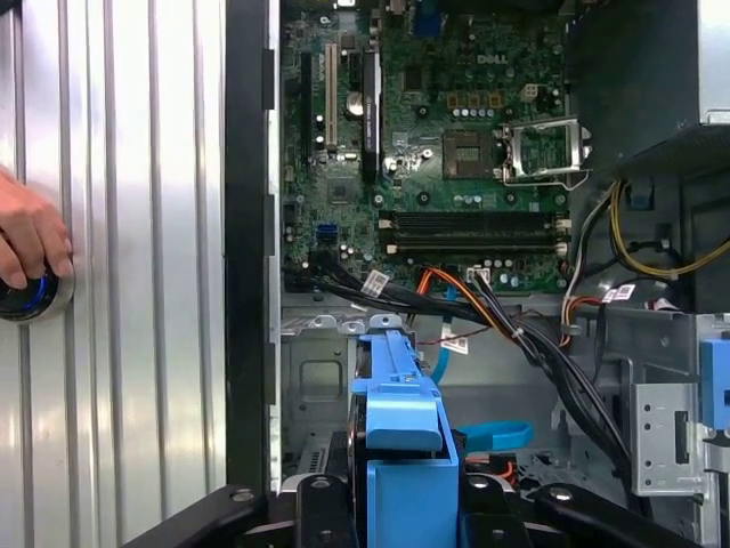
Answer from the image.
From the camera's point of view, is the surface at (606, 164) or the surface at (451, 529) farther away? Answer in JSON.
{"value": "surface at (606, 164)"}

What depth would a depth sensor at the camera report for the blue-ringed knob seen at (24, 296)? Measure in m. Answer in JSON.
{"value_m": 0.360}

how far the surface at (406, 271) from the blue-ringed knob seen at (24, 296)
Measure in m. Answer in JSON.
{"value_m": 0.310}

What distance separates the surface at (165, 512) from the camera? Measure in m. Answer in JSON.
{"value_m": 0.396}

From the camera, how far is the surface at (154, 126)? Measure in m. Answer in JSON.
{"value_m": 0.400}

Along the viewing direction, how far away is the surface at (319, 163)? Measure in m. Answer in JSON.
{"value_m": 0.384}

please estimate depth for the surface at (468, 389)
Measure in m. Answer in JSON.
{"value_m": 0.401}

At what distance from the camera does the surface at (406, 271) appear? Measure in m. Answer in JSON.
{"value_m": 0.382}

